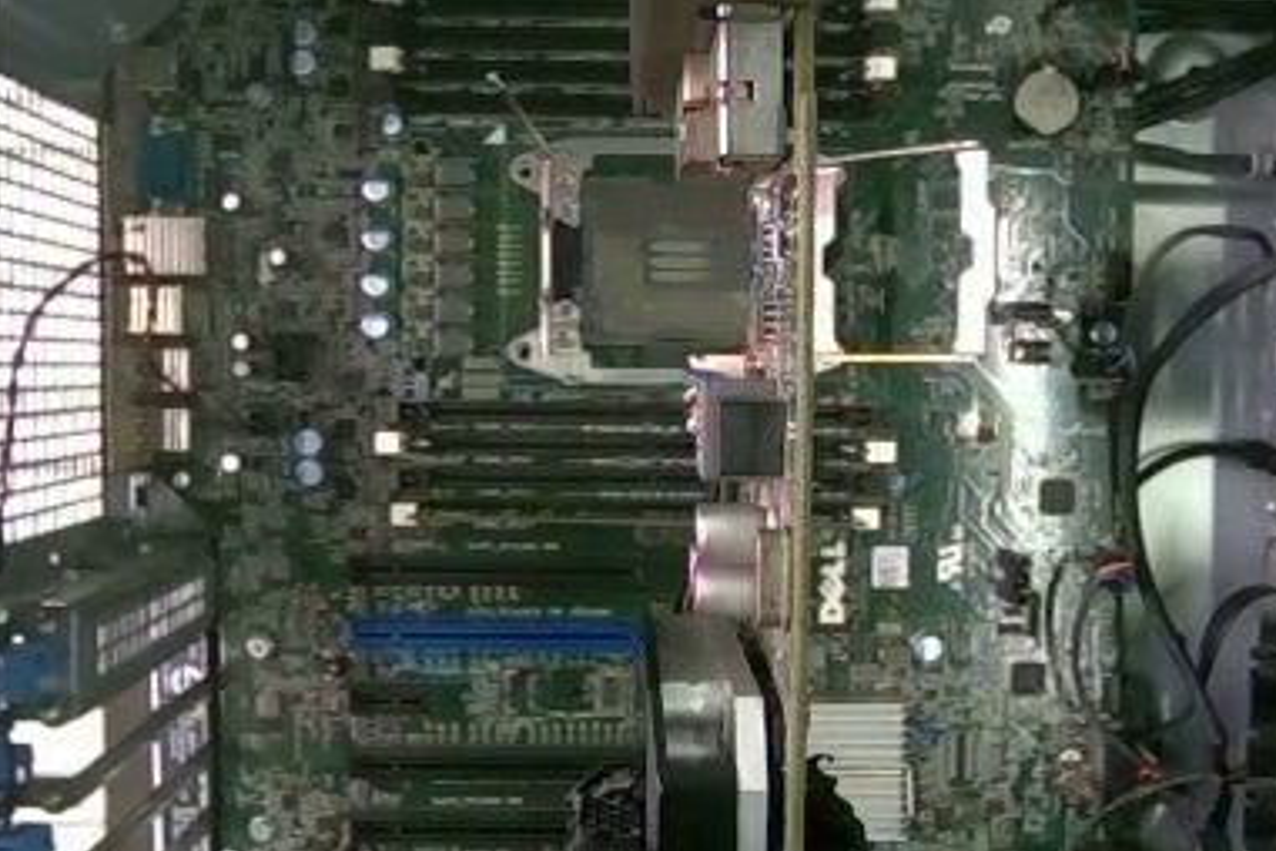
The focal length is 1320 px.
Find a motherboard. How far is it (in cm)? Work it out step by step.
Pixel: (460, 353)
Opposite edges: (164, 473), (1104, 422)
Size in pixels = √((1104 - 164)² + (473 - 422)²) = 941 px
True size ≈ 29.1 cm
Depth = focal length · true size / size in pixels = 1320 · 29.1 / 941 = 40.8 cm
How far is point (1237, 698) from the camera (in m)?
0.410
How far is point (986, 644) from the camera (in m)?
0.414
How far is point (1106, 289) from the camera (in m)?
0.409
